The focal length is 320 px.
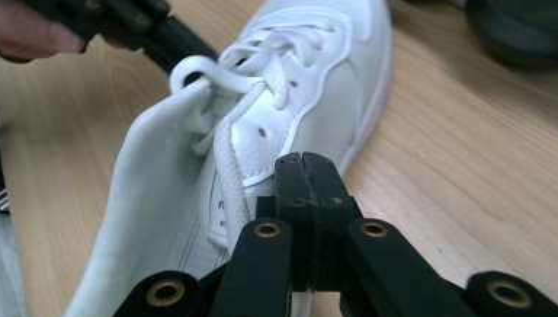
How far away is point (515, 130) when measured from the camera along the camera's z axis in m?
0.18

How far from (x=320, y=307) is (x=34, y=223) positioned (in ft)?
0.71

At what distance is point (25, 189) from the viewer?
0.817 feet

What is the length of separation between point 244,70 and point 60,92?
234 millimetres

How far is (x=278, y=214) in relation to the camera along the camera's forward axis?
0.08m

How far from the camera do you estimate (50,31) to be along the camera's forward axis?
15.2cm

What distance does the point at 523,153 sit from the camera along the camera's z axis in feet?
0.57

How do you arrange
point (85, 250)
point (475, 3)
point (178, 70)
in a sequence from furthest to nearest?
point (85, 250) > point (475, 3) > point (178, 70)

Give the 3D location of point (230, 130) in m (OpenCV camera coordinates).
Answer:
(-0.020, -0.011, 0.127)

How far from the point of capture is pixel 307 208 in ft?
0.26

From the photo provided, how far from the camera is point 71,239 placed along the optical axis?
0.710 feet

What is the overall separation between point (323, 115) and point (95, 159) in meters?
0.19

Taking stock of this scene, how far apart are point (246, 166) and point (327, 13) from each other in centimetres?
11.4

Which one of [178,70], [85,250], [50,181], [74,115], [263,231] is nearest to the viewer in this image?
[263,231]

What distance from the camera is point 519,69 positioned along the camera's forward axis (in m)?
0.20

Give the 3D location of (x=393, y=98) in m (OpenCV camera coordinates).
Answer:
(0.075, -0.039, 0.208)

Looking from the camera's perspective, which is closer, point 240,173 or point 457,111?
point 240,173

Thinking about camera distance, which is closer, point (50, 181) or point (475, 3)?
point (475, 3)

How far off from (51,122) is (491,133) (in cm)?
34.1

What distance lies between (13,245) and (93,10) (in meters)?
0.19

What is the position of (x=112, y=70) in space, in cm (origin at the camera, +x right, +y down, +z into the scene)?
(-15.5, -8.2, 29.2)

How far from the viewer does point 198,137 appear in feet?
0.49

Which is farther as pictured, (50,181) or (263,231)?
(50,181)
